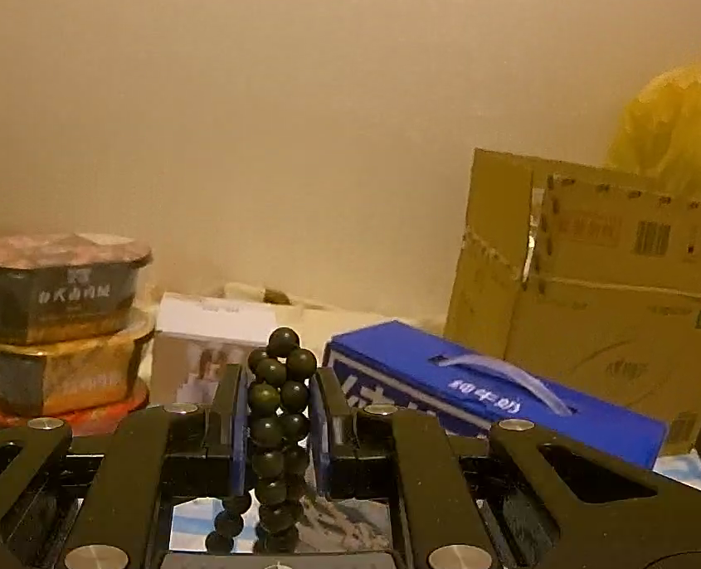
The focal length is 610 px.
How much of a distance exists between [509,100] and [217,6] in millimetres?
599

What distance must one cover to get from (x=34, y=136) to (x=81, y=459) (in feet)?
3.936

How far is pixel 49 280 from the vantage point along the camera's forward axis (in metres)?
0.525

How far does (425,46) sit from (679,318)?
68.6cm

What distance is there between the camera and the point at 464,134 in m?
1.186

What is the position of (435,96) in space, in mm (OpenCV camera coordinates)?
(169, -359, 1157)

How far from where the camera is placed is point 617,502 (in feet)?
0.225

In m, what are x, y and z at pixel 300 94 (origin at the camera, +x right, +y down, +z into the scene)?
(-0.090, -0.357, 1.127)

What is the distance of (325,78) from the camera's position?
1.124 metres

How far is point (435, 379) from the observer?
0.377 meters

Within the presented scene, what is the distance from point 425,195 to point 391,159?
0.324 feet

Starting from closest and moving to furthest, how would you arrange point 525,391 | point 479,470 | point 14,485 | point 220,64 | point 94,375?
point 14,485, point 479,470, point 525,391, point 94,375, point 220,64

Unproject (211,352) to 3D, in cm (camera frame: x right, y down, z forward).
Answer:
(-14.1, 7.0, 62.1)

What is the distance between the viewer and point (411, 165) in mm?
1193

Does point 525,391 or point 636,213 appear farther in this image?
point 636,213

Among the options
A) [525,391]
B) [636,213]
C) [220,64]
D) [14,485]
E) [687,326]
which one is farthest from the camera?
[220,64]

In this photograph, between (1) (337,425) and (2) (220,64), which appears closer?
(1) (337,425)

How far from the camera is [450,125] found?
46.39 inches

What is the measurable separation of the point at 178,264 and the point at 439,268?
52.4 cm

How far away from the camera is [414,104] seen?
45.55 inches

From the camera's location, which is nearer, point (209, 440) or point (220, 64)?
point (209, 440)

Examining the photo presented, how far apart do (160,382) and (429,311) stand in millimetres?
756

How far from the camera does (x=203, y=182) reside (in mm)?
1156
